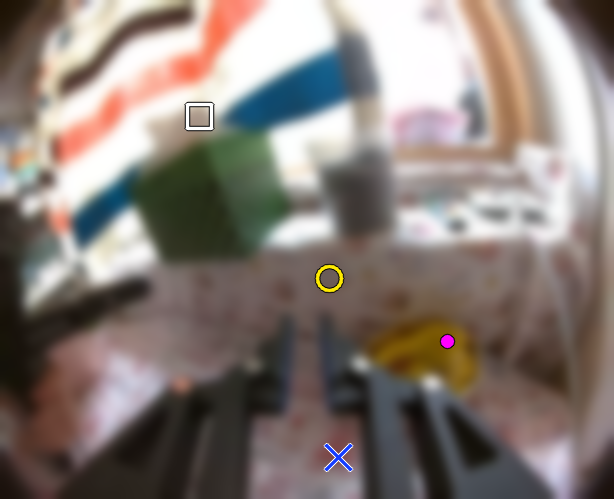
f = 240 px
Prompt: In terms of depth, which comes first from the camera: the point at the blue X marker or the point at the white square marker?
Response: point at the blue X marker

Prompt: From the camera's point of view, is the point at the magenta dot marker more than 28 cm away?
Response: No

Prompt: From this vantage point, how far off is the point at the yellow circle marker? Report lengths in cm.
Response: 25.0

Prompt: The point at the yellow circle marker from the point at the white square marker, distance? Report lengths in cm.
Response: 25.2

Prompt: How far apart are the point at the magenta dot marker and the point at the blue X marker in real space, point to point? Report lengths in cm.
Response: 15.9

